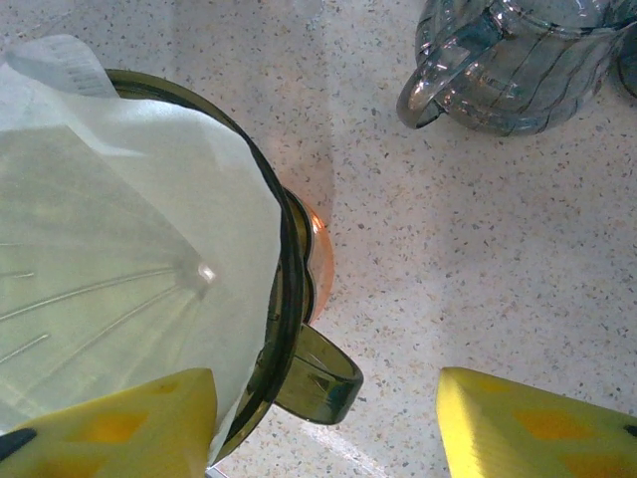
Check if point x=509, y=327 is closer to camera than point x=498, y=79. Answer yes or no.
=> no
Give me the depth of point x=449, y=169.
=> 24.5 centimetres
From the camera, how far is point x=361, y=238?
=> 25.1 centimetres
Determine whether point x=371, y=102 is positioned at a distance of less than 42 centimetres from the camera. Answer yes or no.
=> yes
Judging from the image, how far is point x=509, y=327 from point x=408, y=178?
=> 11.1 centimetres
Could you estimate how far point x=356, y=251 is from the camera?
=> 25.1 centimetres
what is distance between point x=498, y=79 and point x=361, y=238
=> 11.6 centimetres
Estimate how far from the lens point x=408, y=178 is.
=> 24.8 centimetres
